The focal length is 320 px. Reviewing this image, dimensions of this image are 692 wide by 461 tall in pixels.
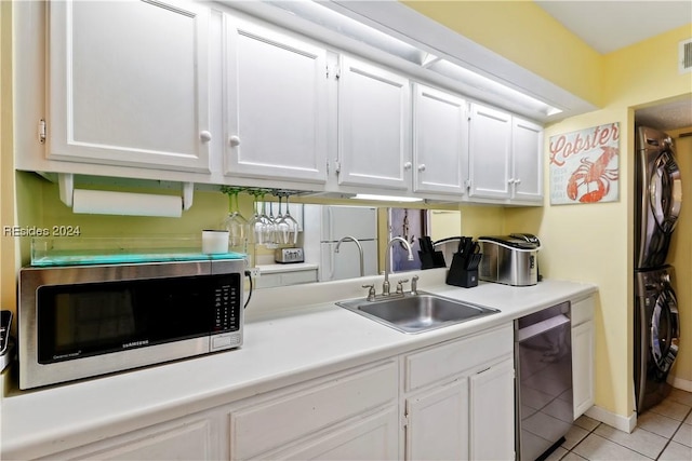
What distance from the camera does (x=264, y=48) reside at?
128 cm

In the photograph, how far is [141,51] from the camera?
3.44 ft

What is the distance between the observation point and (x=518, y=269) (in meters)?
2.20

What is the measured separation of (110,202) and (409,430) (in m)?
1.37

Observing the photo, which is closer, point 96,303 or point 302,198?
point 96,303

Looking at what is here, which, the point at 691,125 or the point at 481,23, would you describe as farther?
the point at 691,125

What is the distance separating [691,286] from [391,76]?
9.58ft

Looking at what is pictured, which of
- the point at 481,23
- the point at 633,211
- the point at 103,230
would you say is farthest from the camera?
the point at 633,211

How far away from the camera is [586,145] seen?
2258mm

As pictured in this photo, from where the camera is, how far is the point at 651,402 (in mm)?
2266

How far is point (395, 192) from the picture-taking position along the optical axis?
5.45 ft

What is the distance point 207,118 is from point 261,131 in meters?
0.20

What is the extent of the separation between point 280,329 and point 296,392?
1.24 feet

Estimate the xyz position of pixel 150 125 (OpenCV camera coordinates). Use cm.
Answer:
(-66, -36, 107)

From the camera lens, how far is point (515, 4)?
5.32 ft

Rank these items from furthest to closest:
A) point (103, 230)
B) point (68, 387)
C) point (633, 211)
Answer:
point (633, 211), point (103, 230), point (68, 387)

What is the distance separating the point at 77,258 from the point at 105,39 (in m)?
0.69

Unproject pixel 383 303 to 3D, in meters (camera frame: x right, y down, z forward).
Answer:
(0.21, 0.42, 1.80)

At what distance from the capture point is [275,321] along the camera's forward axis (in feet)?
4.73

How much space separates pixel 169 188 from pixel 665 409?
3.54m

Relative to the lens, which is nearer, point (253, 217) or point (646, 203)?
point (253, 217)

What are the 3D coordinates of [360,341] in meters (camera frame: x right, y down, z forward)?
(0.05, 0.42, 1.18)

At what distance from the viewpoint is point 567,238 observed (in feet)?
7.79
